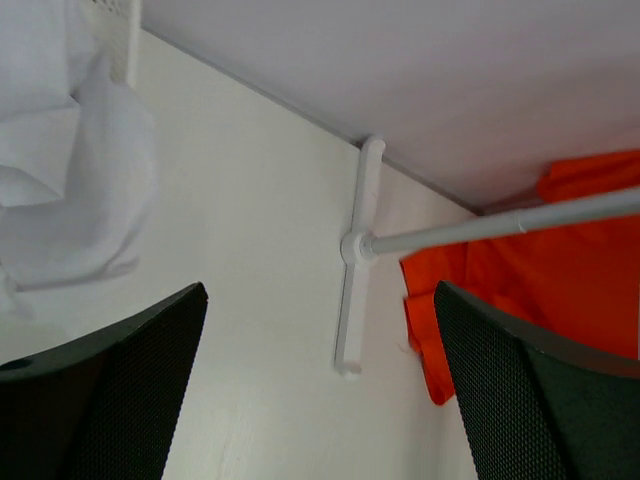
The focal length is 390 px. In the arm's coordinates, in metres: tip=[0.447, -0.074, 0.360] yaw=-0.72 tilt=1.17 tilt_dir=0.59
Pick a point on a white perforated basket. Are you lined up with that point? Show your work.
White perforated basket: at (114, 19)
Going straight down, the gripper lands at: (163, 317)
Offset right in the image ≈ -0.085 m
Offset up in the image ≈ 0.309 m
Image right, in the arm's axes = (cos(yaw), sin(yaw)) = (cos(-0.72), sin(-0.72)) = (0.752, -0.659)
Image up, in the arm's axes = (-sin(yaw), cos(yaw)) = (0.659, 0.752)
Move = offset right × image right + offset up × image up = -0.085 × (0.752, -0.659) + 0.309 × (0.659, 0.752) = (0.140, 0.288) m
Target = tip + move = (0.447, -0.074) + (0.140, 0.288) = (0.587, 0.214) m
Distance to move = √(0.140² + 0.288²) = 0.320 m
Lined up (within 0.02 m)? 0.320 ≥ 0.02, so no
